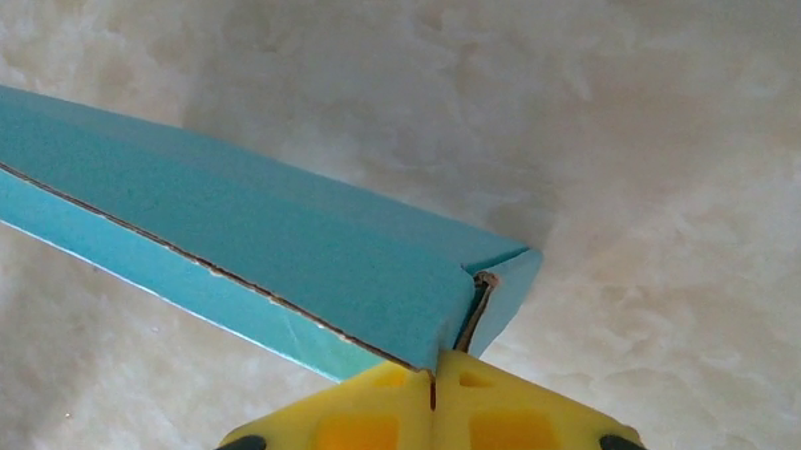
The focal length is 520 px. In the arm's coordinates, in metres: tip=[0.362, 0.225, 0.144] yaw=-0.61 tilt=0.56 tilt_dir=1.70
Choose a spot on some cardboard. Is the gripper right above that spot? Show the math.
Cardboard: pixel (332, 274)
Where the gripper would land: (551, 254)
Error right in the picture ≈ -0.019 m
Error up in the picture ≈ 0.018 m, ignoring height (the point only appears below the landing spot because of the viewpoint)
Picture right, in the arm's axes = (cos(yaw), sin(yaw)) = (cos(-0.61), sin(-0.61)) = (0.820, -0.573)
Picture up, in the arm's axes = (-sin(yaw), cos(yaw)) = (0.573, 0.820)
Move = error right × picture right + error up × picture up = -0.019 × (0.820, -0.573) + 0.018 × (0.573, 0.820) = (-0.005, 0.026) m
Target = tip + move = (0.362, 0.225) + (-0.005, 0.026) = (0.357, 0.251) m
Distance to move = √((-0.005)² + 0.026²) = 0.026 m
Lined up (within 0.02 m)? 0.026 ≥ 0.02, so no
